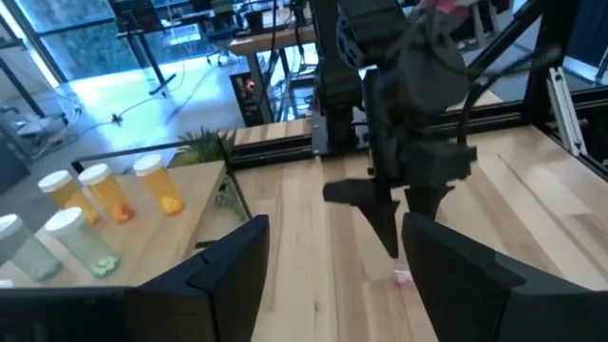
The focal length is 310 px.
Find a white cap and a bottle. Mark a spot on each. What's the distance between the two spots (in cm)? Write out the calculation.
White cap: at (60, 177), depth ≈ 29.7 cm
Bottle: at (96, 177), depth ≈ 28.6 cm
Gap in the image plane ≈ 4.3 cm
Depth gap = 29.7 - 28.6 = 1.1 cm
Distance = √(gap in the image plane² + depth gap²) = √(4.3² + 1.1²) = 4.4 cm
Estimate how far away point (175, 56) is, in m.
4.215
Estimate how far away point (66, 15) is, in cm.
388.5
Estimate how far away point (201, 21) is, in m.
3.923
